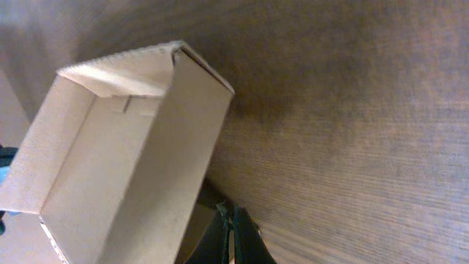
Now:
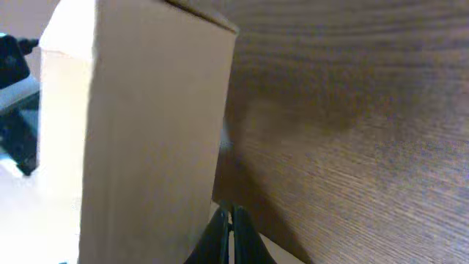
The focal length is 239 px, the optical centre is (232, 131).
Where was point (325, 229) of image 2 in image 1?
[245, 176]
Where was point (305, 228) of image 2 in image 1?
[233, 182]
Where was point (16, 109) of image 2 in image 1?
out of view
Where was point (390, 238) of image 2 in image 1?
[284, 164]
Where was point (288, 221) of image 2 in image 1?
[221, 181]
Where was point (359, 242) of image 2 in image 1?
[268, 177]
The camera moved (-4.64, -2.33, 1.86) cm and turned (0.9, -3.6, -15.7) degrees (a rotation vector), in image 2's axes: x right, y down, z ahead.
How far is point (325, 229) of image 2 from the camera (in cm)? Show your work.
Same point in image 1: (245, 176)
Lens distortion: small
With the camera's turn undone = (245, 176) rotated by (-0.9, 3.6, 15.7) degrees = (247, 184)
Disparity in x = 247 - 325 = -78 px
Pixels from centre = 247 - 232 = 15 px
Depth = (focal length * move right - pixels from centre * move ahead) / disparity = (239 * (-4.64) - 15 * 1.86) / (-78) = (-1108.96 - 27.9) / (-78) = -1136.86 / (-78) = 14.6 cm
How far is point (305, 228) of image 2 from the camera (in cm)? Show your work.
Same point in image 1: (233, 182)
Lens distortion: small
With the camera's turn undone = (233, 182) rotated by (-0.9, 3.6, 15.7) degrees = (233, 186)
Disparity in x = 233 - 305 = -72 px
Pixels from centre = 233 - 232 = 1 px
Depth = (focal length * move right - pixels from centre * move ahead) / disparity = (239 * (-4.64) - 1 * 1.86) / (-72) = (-1108.96 - 1.86) / (-72) = -1110.82 / (-72) = 15.4 cm
